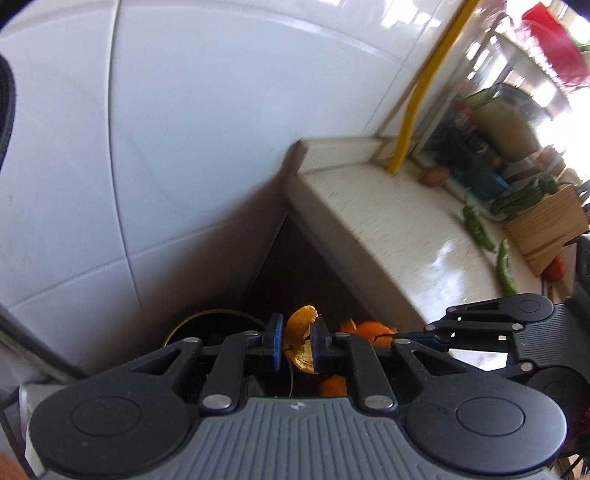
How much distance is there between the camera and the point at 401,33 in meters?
0.23

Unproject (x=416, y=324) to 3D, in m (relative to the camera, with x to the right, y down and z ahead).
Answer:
(0.123, 0.074, 0.270)

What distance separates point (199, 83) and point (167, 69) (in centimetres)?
3.1

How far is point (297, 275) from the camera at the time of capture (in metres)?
0.43

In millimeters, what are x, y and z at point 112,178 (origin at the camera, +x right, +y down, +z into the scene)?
(-156, -63, 184)

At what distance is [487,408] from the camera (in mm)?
49

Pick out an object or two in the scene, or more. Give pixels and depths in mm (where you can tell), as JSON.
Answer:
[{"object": "knife block", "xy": [546, 229]}, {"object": "counter", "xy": [398, 236], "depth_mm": 329}, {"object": "dish rack", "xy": [531, 62]}]

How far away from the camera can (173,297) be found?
15.61 inches

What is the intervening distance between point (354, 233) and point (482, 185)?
40.3 centimetres

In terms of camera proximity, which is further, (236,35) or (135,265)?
(135,265)

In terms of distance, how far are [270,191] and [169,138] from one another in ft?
0.56

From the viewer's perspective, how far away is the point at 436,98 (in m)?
0.40

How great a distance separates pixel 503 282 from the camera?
1.177 feet

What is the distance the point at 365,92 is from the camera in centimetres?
29.6

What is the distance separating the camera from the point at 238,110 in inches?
8.55

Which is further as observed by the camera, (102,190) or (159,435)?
(102,190)

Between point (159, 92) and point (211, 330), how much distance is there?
0.43 meters

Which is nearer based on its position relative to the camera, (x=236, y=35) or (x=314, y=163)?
(x=236, y=35)
